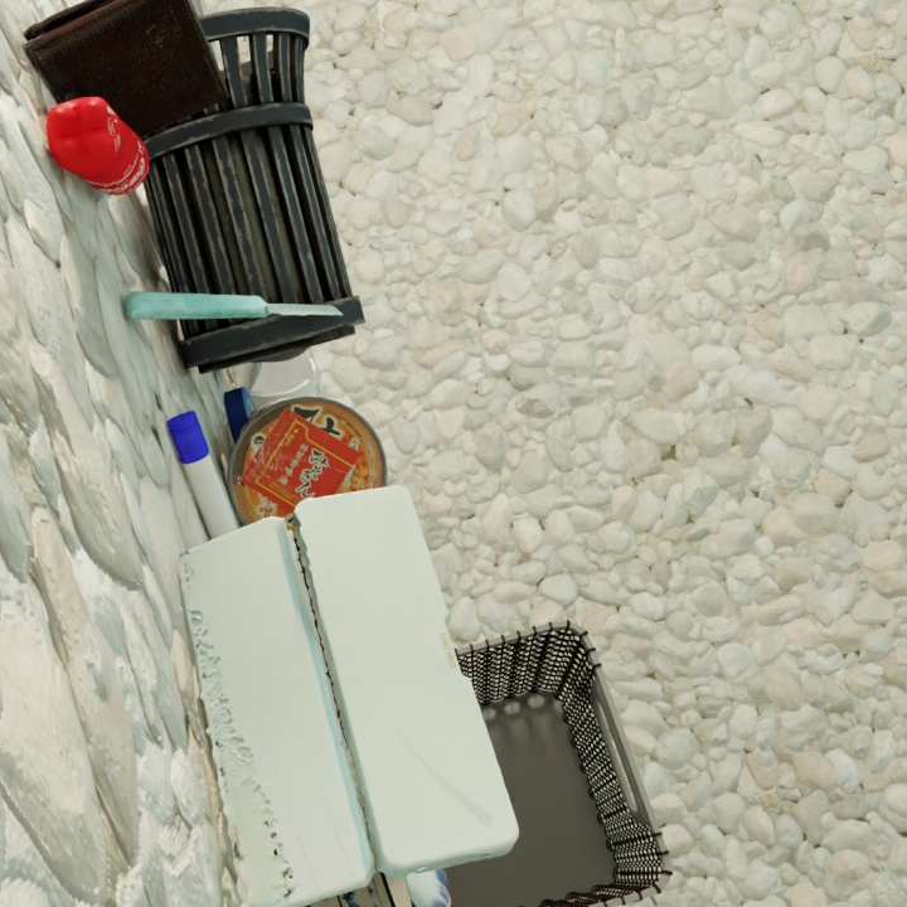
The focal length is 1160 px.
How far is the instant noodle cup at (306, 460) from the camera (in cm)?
94.2
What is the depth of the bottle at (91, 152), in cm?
68.9
